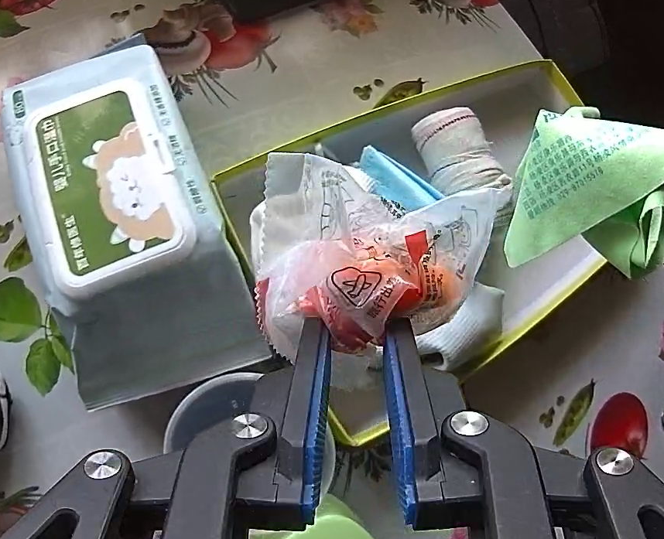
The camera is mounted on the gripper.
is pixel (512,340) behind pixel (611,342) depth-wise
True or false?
false
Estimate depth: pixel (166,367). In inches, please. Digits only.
8.2
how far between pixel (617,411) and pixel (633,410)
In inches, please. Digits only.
0.8
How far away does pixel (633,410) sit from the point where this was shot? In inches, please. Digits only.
12.1
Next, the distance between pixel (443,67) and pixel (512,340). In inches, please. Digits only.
8.3
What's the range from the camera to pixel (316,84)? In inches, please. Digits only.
11.8
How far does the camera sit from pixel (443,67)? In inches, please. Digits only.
13.1
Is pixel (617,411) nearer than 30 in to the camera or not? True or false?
true
